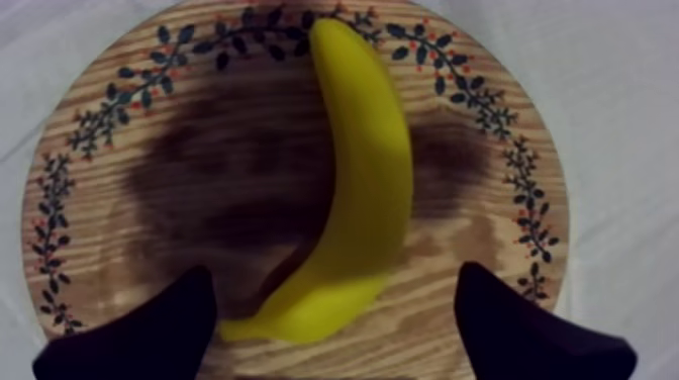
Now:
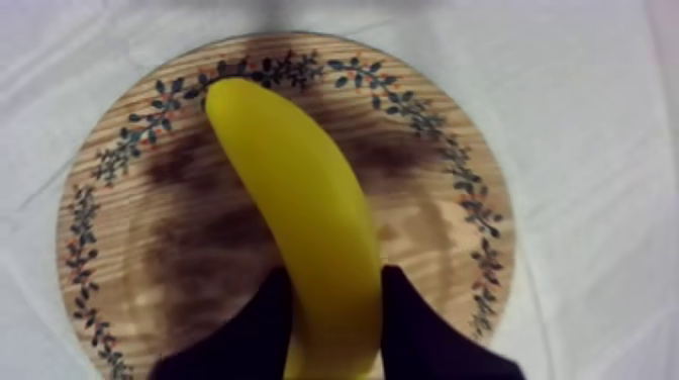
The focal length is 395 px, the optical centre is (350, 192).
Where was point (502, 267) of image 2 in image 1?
[547, 296]
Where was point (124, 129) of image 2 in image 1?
[112, 87]
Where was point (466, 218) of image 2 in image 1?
[520, 238]
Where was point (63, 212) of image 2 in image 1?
[30, 187]
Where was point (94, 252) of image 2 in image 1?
[65, 238]
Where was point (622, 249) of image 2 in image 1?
[660, 281]
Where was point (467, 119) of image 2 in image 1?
[540, 121]
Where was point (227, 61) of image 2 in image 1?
[256, 8]
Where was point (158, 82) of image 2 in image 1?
[161, 28]
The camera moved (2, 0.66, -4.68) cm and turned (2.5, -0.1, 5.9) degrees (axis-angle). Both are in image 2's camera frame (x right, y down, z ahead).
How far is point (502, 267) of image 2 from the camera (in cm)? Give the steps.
Match in image 1: (547, 296)
Lens distortion: too large to triangulate
Estimated depth ≈ 25.1 cm
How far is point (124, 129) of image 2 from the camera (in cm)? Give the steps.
Match in image 1: (112, 87)
Lens distortion: too large to triangulate
Estimated depth ≈ 18.7 cm
